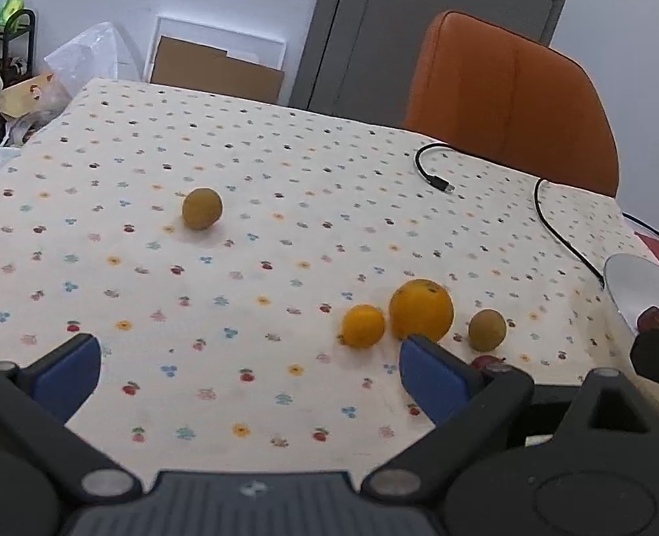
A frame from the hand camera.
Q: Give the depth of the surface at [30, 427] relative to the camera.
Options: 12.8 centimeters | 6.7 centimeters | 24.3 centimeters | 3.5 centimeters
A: 6.7 centimeters
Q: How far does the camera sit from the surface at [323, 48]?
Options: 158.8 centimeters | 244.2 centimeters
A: 158.8 centimeters
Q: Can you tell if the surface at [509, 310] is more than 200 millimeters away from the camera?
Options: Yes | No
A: Yes
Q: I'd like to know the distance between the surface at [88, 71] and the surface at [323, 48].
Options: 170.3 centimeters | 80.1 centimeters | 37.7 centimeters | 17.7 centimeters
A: 80.1 centimeters
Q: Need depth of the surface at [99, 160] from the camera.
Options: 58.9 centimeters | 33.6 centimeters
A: 33.6 centimeters
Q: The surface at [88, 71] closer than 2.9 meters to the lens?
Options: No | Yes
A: Yes
